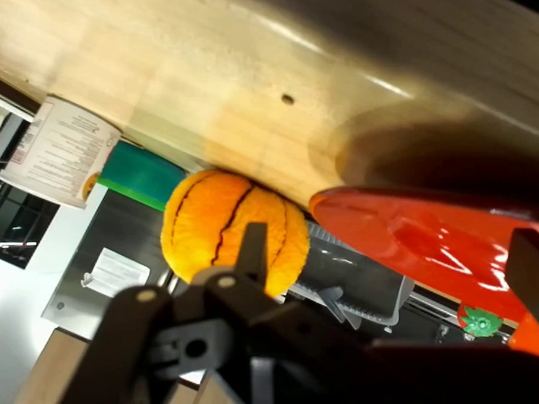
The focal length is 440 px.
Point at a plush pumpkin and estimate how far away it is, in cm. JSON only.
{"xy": [218, 202], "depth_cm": 35.6}
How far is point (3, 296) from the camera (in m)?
3.431
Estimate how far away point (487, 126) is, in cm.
12.6
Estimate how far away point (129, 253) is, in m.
3.012
